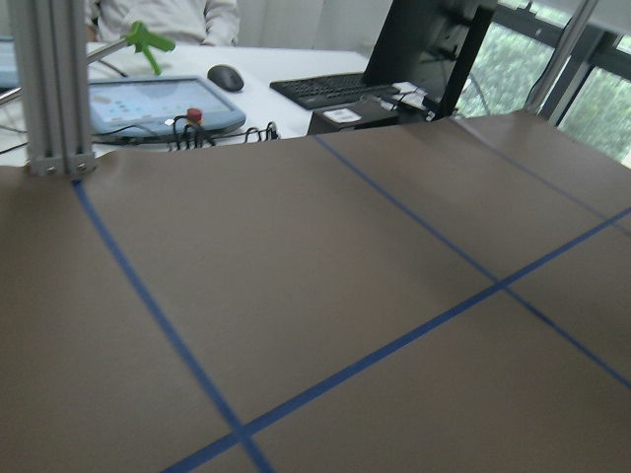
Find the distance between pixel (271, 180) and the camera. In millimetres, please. 545
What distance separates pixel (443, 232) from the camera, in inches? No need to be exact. 22
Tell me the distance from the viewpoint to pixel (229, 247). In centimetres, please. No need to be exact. 45
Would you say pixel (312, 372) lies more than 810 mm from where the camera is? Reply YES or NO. NO
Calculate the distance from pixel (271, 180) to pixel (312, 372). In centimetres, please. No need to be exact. 25
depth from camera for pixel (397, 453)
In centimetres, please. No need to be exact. 35
